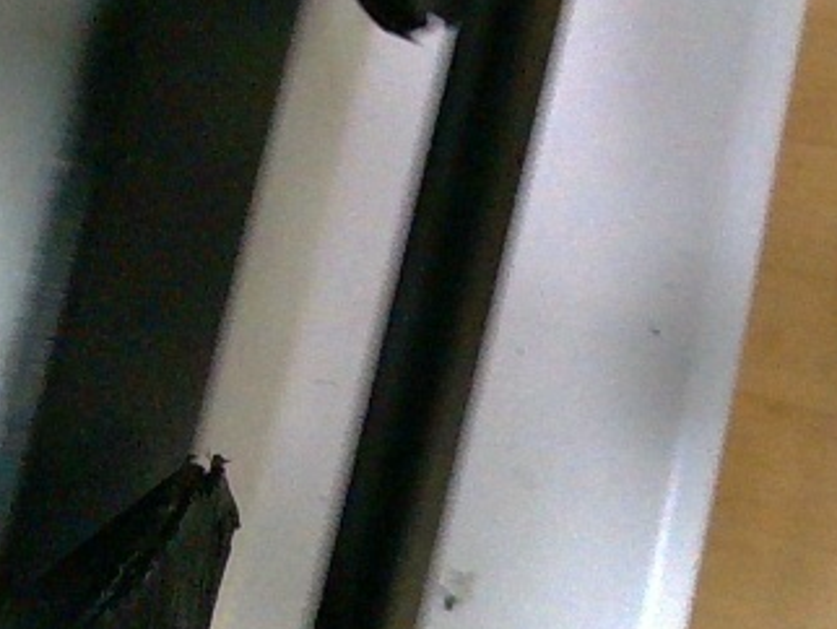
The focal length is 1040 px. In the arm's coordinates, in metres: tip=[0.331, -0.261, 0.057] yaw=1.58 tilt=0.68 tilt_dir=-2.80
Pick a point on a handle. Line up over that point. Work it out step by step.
Handle: pixel (445, 292)
Spot straight below the gripper: (719, 415)
Gap right in the picture ≈ -0.012 m
Gap up in the picture ≈ 0.016 m
Picture right, in the arm's axes = (cos(yaw), sin(yaw)) = (cos(1.58), sin(1.58)) = (-0.009, 1.000)
Picture up, in the arm's axes = (-sin(yaw), cos(yaw)) = (-1.000, -0.009)
Move = gap right × picture right + gap up × picture up = -0.012 × (-0.009, 1.000) + 0.016 × (-1.000, -0.009) = (-0.016, -0.012) m
Goal = tip + move = (0.331, -0.261) + (-0.016, -0.012) = (0.315, -0.273) m
Distance to move = √((-0.016)² + (-0.012)²) = 0.02000 m
Lined up before moving (within 0.02 m)? 0.02000 ≥ 0.02, so no
